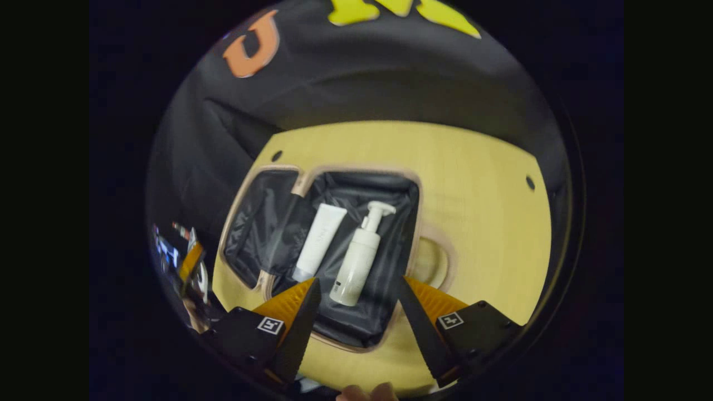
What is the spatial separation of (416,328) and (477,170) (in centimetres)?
38.0

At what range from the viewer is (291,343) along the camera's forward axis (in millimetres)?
65

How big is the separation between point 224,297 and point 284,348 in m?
0.507

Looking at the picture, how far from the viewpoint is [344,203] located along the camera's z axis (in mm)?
344

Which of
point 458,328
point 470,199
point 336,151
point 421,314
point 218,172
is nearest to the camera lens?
point 458,328

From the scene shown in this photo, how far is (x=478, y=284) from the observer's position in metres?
0.251

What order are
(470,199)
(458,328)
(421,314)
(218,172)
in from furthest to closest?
(218,172) → (470,199) → (421,314) → (458,328)

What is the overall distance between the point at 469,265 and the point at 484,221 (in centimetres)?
10.0

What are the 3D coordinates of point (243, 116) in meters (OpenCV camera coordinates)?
(-0.402, -0.411, 0.473)

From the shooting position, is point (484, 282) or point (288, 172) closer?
point (484, 282)

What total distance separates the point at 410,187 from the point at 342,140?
0.282 metres

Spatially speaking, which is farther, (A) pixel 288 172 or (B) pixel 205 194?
(B) pixel 205 194

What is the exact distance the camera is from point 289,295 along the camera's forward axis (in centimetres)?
11.6

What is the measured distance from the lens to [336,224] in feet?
1.073

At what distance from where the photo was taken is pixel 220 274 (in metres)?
0.408

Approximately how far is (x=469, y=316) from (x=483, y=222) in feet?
0.953

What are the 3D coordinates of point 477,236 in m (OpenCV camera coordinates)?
(0.229, 0.040, 0.286)

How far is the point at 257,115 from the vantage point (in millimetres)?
487

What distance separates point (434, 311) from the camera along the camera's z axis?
0.292ft

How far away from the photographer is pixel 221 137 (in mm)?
528

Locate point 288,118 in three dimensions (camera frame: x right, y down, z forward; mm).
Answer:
(-237, -400, 538)

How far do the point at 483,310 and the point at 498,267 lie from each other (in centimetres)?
26.8

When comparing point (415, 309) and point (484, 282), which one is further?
point (484, 282)
